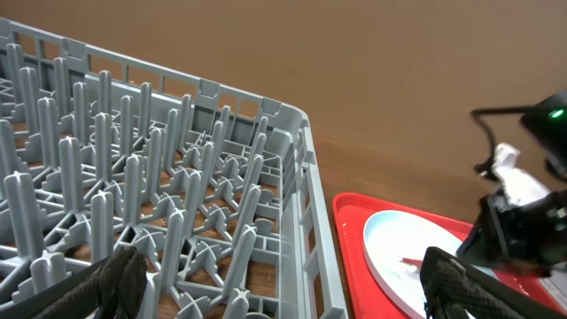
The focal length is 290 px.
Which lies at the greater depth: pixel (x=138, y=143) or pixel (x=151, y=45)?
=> pixel (x=151, y=45)
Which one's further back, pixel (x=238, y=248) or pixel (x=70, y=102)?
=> pixel (x=70, y=102)
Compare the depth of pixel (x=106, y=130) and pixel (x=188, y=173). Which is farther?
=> pixel (x=188, y=173)
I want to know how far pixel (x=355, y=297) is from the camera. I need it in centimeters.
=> 29.8
